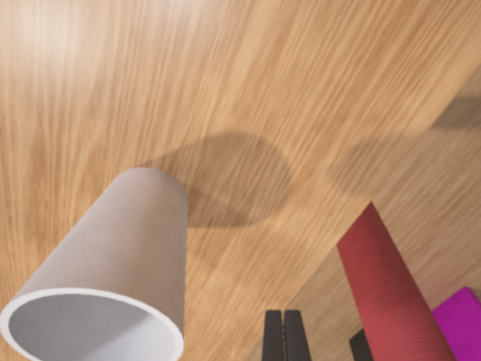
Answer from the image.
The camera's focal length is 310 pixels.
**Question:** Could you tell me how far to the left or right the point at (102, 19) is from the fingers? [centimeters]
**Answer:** left: 7.9

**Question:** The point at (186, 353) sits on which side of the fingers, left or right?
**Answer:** left

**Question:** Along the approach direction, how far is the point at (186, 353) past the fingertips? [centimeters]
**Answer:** 8.1

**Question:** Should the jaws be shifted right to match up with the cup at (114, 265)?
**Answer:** No.

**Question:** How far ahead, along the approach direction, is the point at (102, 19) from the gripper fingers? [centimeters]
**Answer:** 8.5

